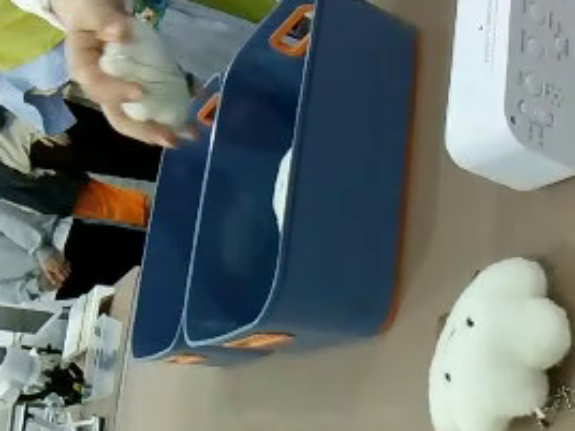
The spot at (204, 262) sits 26.8 in from the camera.
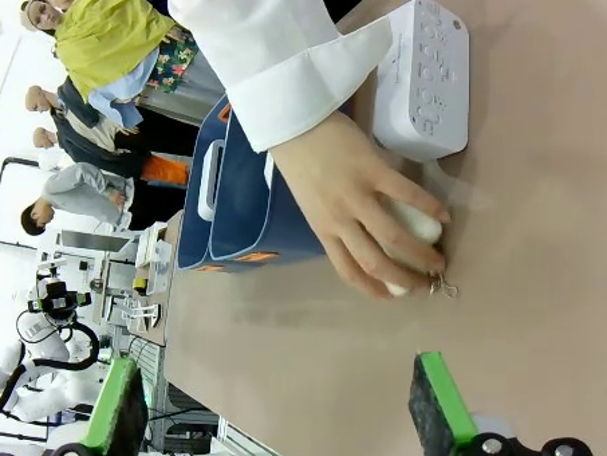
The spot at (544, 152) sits 12.6 in from the camera.
